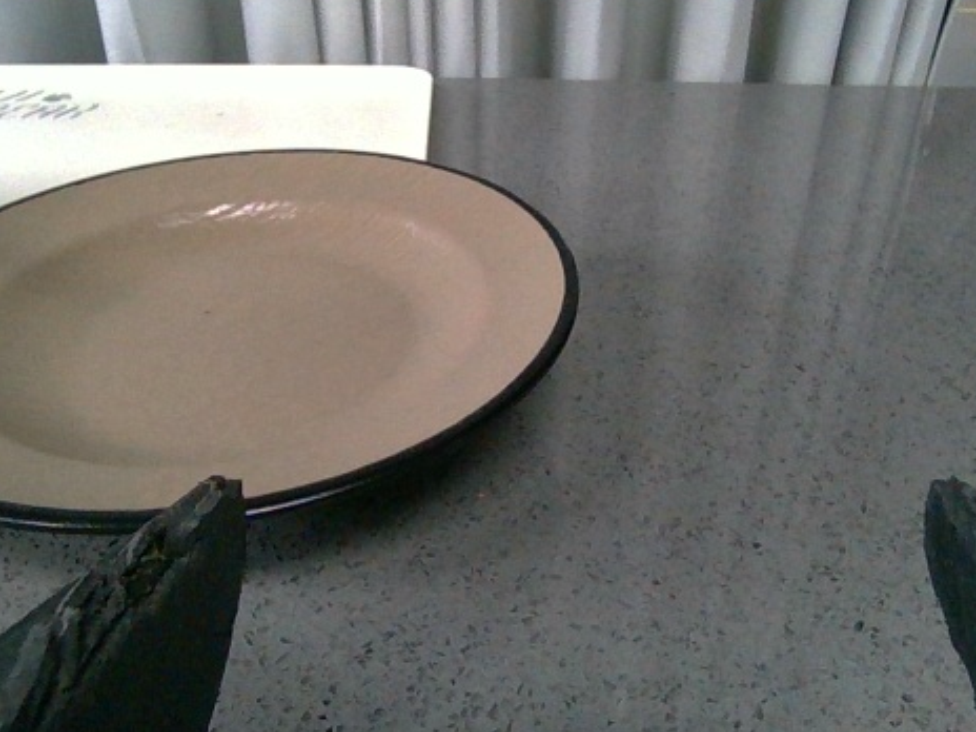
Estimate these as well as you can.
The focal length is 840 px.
To be level with the plate @ (x=205, y=316), the gripper must still advance 19.4 cm.
Relative to the gripper, the plate @ (x=205, y=316) is on the left.
